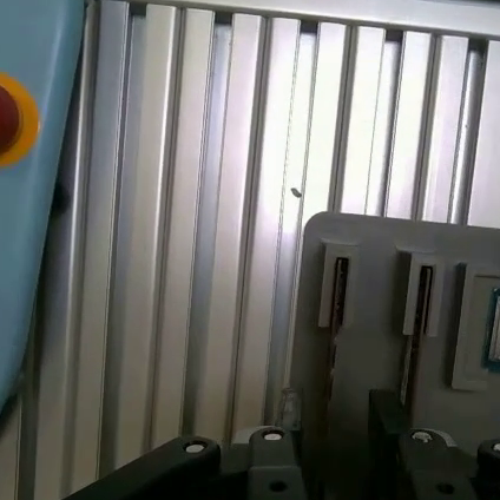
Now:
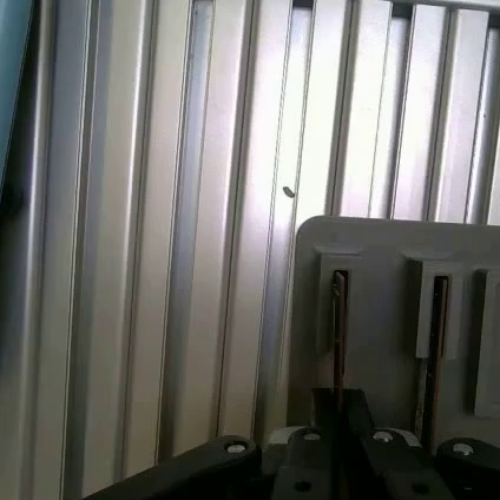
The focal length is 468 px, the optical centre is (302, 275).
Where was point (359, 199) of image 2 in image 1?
[356, 199]
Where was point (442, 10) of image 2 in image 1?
[428, 36]
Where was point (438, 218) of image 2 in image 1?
[425, 217]
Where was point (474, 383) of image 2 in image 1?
[454, 358]
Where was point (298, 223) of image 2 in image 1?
[305, 218]
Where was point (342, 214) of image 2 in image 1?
[343, 211]
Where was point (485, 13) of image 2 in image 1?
[465, 39]
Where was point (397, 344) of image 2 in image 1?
[389, 325]
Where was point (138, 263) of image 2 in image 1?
[166, 254]
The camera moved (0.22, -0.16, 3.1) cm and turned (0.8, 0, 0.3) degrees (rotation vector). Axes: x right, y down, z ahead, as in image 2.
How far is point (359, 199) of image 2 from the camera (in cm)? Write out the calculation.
Same point in image 1: (356, 199)
Lens distortion: small
Corrected for the turn = (356, 199) rotated by (-0.8, 0, -0.3) degrees = (356, 205)
Shift in y = 205 − 199 = 6 px, too small to triangulate
Depth by eye ≈ 19.1 cm
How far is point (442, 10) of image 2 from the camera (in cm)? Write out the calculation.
Same point in image 1: (428, 36)
Lens distortion: small
Corrected for the turn = (428, 36) rotated by (-0.8, 0, -0.3) degrees = (426, 44)
Shift in y = 44 − 10 = 34 px
Pixels from centre = 44 − 275 = -231 px
Depth = (focal length × move down − pixels from centre × move ahead) ÷ shift = (468 × (-0.16) − (-231) × 3.1) ÷ 34 = (-74.88 − (-716.1)) ÷ 34 = 641.22 ÷ 34 = 18.9 cm
